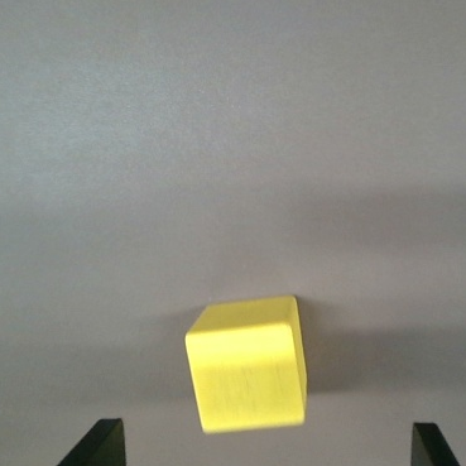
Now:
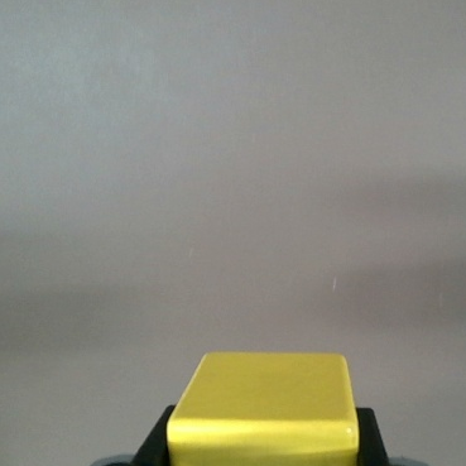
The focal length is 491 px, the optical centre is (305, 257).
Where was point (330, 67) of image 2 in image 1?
[327, 201]
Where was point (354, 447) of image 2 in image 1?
moved
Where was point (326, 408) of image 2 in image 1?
moved
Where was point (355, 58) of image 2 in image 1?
[366, 190]
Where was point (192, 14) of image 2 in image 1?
[122, 119]
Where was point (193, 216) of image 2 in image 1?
[120, 403]
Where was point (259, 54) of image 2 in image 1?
[221, 180]
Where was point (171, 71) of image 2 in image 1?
[90, 199]
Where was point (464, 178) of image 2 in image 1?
out of view
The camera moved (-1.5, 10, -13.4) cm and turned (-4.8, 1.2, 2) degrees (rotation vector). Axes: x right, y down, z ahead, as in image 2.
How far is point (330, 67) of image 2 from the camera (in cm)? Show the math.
Same point in image 1: (327, 201)
Lens distortion: small
With the camera's turn undone = (327, 201) rotated by (4.8, -1.2, -2) degrees = (314, 158)
Shift in y = 158 − 67 = 91 px
Pixels from centre = 158 − 257 = -99 px
Depth = (focal length × move down − pixels from centre × move ahead) / shift = (491 × 10 − (-99) × (-13.4)) / 91 = (4910 − 1326.6) / 91 = 3583.4 / 91 = 39.4 cm
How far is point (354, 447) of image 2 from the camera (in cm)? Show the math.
Same point in image 1: it moved, so can't triangulate
Estimated depth ≈ 13.0 cm
